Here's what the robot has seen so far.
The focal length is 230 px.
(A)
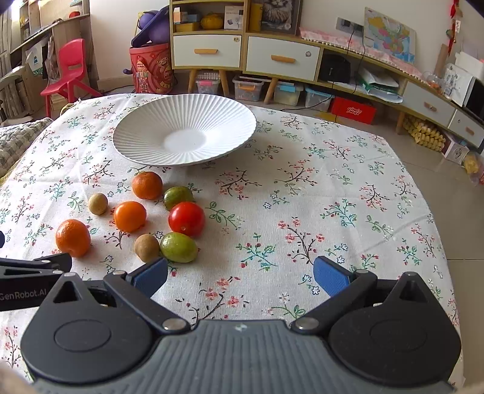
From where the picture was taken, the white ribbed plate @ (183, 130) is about three hundred forty-nine millimetres away.
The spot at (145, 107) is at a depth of three hundred forty millimetres.
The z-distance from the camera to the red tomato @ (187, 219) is two hundred ten millimetres.
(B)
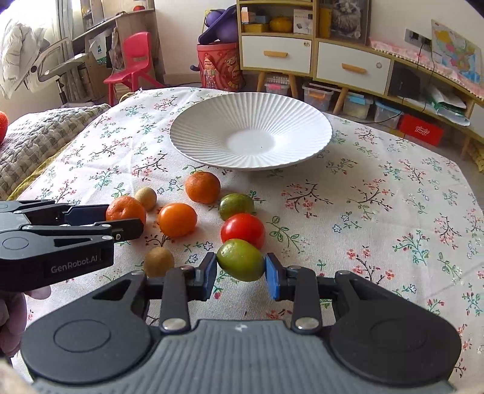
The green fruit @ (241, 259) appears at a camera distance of one hundred thirty-three millimetres.
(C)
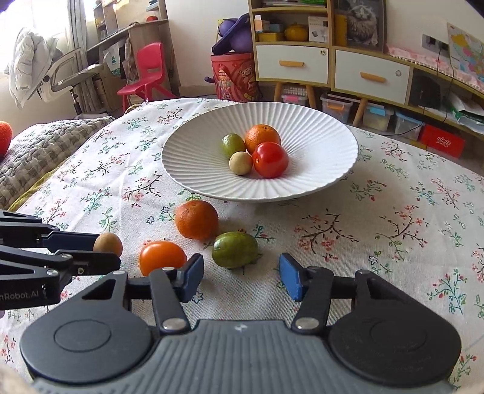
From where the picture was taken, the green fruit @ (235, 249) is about one hundred fifty-seven millimetres away.
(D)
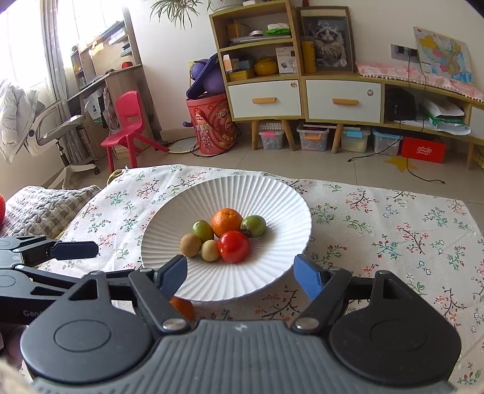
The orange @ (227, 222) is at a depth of two hundred seventy-eight millimetres.
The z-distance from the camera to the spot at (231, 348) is forty-seven millimetres.
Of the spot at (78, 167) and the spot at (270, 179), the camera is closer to the spot at (270, 179).
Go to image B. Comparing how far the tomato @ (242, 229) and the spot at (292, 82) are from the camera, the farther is the spot at (292, 82).
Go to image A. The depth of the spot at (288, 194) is two hundred eighty-one millimetres.
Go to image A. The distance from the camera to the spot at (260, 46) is nine hundred sixteen millimetres.
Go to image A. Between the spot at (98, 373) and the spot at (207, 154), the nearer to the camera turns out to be the spot at (98, 373).
